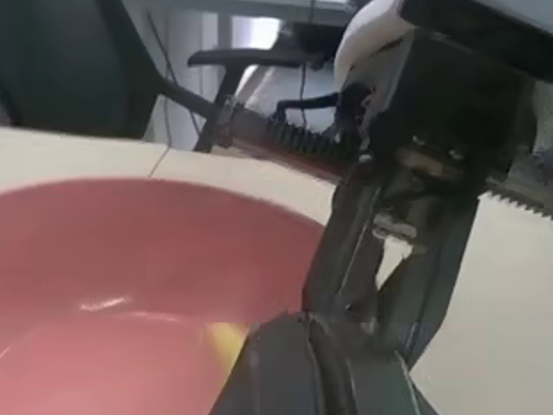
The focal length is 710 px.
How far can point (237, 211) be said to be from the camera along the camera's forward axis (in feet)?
0.759

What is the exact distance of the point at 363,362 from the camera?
74 millimetres

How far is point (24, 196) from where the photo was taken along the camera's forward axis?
8.93 inches

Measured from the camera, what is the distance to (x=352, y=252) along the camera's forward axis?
0.176 metres

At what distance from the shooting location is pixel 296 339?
3.16 inches

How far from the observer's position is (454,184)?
0.166 meters

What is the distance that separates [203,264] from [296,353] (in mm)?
157

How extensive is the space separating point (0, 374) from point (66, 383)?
0.79 inches

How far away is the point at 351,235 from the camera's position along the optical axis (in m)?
0.176

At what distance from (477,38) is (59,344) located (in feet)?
0.513

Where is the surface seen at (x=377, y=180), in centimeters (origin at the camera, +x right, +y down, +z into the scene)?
(2.4, -0.6, 17.0)

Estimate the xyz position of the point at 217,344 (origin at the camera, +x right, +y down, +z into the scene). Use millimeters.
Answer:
(-19, 44, 222)

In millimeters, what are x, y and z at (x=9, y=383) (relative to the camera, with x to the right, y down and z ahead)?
(-81, 53, 205)

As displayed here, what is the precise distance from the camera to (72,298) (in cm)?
23.2

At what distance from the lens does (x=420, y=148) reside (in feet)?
0.532

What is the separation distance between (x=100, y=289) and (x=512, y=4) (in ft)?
0.533
